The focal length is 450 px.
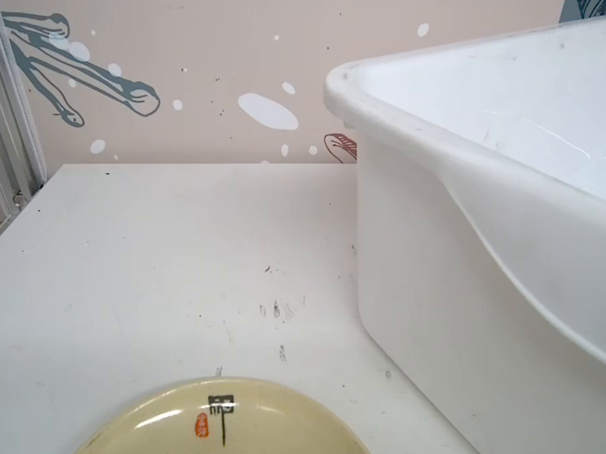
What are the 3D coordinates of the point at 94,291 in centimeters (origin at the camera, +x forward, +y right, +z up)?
(30.9, -14.9, -4.3)

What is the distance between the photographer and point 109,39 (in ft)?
1.42

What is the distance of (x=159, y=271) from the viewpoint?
12.95 inches

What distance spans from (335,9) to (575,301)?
37.3 cm

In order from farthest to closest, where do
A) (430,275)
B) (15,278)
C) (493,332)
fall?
1. (15,278)
2. (430,275)
3. (493,332)

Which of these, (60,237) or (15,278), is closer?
(15,278)

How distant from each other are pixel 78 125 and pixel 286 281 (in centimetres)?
30.2

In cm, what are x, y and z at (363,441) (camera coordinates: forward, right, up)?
(22.4, 3.0, -10.1)

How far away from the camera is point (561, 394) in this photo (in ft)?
0.52

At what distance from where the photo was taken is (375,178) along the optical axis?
0.21 m

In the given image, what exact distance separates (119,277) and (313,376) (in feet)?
0.54

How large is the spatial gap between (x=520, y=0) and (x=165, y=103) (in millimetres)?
355

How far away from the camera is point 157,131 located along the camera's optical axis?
47.6cm

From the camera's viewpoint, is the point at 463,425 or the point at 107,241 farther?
the point at 107,241

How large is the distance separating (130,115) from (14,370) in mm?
286

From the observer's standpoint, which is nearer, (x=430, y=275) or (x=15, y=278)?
(x=430, y=275)

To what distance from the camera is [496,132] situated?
30.3cm

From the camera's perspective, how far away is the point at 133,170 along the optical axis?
0.46m

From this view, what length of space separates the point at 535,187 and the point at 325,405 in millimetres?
157

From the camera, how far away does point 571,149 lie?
0.35 m

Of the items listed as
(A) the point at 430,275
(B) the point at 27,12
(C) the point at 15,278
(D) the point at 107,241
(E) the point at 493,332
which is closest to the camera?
(E) the point at 493,332

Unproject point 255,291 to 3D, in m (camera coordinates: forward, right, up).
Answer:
(0.315, -0.035, -0.043)

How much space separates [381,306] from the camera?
0.25m
